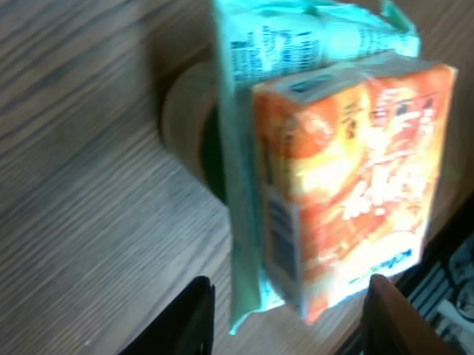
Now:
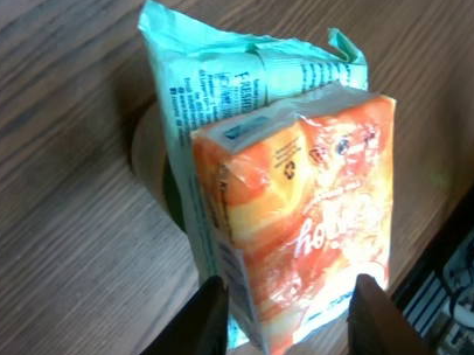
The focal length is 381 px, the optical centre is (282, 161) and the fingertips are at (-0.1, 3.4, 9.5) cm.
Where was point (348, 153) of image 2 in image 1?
[405, 119]
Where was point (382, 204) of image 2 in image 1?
[427, 176]
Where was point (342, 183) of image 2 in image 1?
[395, 150]
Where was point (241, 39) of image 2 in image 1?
out of view
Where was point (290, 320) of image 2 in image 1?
[330, 282]
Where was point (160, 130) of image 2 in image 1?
[211, 87]
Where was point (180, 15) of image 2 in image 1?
out of view
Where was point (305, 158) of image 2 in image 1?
[366, 119]
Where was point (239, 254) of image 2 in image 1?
[293, 210]
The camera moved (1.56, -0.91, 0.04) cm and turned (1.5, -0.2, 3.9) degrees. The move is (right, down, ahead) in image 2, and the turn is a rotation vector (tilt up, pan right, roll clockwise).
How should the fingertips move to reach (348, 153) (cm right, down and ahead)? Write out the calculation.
In image 1: (405, 119)
Lens distortion: small
With the camera's turn undone = (405, 119) rotated by (-1.5, 0.2, -3.9) degrees = (403, 121)
Shift in x = 403 - 348 = 55 px
Pixels from centre = 403 - 282 = 121 px
Depth = (focal length · move right - pixels from centre · move ahead) / shift = (381 · 1.56 - 121 · 0.04) / 55 = (594.36 - 4.84) / 55 = 589.52 / 55 = 10.7 cm
Right of the camera = (x - centre x) · depth / focal length = (348 - 282) · 10.7 / 381 = 1.9 cm
Down from the camera = (y - centre y) · depth / focal length = (153 - 161) · 10.7 / 381 = -0.2 cm
From the fingertips = (right, down, depth) - fingertips = (1.9, -0.2, 10.7) - (-0.1, 3.4, 9.5) = (2.0, -3.6, 1.2) cm
Between the fingers? no
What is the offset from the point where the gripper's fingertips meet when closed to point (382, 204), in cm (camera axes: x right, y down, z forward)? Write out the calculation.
In image 1: (427, 176)
Lens distortion: small
With the camera's turn undone = (427, 176) rotated by (-1.5, 0.2, -3.9) degrees = (430, 176)
Shift in x = 430 - 382 = 48 px
Pixels from centre = 430 - 282 = 148 px
Depth = (focal length · move right - pixels from centre · move ahead) / shift = (381 · 1.56 - 148 · 0.04) / 48 = (594.36 - 5.92) / 48 = 588.44 / 48 = 12.3 cm
Right of the camera = (x - centre x) · depth / focal length = (382 - 282) · 12.3 / 381 = 3.2 cm
Down from the camera = (y - centre y) · depth / focal length = (204 - 161) · 12.3 / 381 = 1.4 cm
From the fingertips = (right, down, depth) - fingertips = (3.2, 1.4, 12.3) - (-0.1, 3.4, 9.5) = (3.3, -2.0, 2.8) cm
Between the fingers? no
